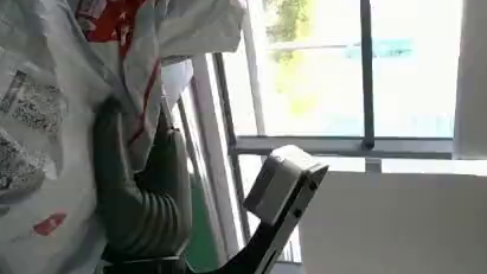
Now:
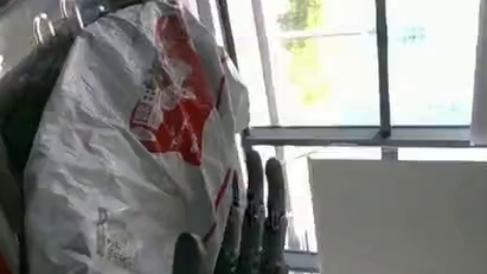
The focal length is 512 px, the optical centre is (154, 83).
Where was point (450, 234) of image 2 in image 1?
[431, 245]
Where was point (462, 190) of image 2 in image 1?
[443, 202]
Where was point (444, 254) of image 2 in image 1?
[426, 265]
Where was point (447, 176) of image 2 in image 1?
[429, 187]
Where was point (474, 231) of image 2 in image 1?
[455, 243]
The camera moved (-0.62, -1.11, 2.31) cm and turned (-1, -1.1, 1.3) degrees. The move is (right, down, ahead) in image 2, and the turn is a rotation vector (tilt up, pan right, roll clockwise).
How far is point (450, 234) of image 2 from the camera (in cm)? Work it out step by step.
In image 1: (431, 245)
Lens distortion: small
Without the rotation = (431, 245) rotated by (1, 1.1, -1.3) degrees = (446, 230)
Parallax in x = 446 - 450 = -4 px, too small to triangulate
Depth: about 236.2 cm
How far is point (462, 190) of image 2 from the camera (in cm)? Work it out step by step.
In image 1: (443, 202)
Lens distortion: small
Without the rotation = (443, 202) rotated by (1, 1.1, -1.3) degrees = (458, 187)
Parallax in x = 458 - 462 = -4 px, too small to triangulate
Depth: about 225.3 cm
